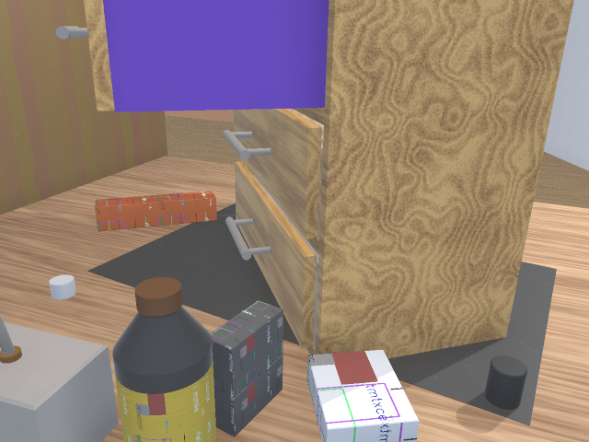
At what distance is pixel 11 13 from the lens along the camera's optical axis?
2.723 feet

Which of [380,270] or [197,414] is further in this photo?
[380,270]

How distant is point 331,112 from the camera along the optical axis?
0.396m

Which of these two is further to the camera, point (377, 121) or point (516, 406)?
point (516, 406)

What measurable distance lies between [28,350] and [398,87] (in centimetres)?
35.2

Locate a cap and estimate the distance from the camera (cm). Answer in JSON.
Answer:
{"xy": [63, 286], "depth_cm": 59.9}

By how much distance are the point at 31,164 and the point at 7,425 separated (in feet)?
2.240

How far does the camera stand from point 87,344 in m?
0.387

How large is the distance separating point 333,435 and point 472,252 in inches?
8.84

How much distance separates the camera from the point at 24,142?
0.889 m

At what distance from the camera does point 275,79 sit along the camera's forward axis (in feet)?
1.298

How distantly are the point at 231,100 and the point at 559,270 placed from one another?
0.554 meters

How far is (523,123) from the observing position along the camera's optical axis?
0.452 metres

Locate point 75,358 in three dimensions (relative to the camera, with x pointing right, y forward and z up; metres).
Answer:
(-0.161, 0.371, -0.102)

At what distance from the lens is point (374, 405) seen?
1.317 ft

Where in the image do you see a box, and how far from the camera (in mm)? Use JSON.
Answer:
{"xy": [360, 399], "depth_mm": 408}

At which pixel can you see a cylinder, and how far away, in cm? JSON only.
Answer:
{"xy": [505, 382], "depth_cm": 42.9}

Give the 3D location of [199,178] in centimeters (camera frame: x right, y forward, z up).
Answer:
(-21.0, 110.1, 9.5)

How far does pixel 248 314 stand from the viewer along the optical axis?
0.420 meters

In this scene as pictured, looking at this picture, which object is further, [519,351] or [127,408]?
[519,351]

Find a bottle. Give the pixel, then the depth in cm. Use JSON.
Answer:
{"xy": [165, 369], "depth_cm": 32.0}
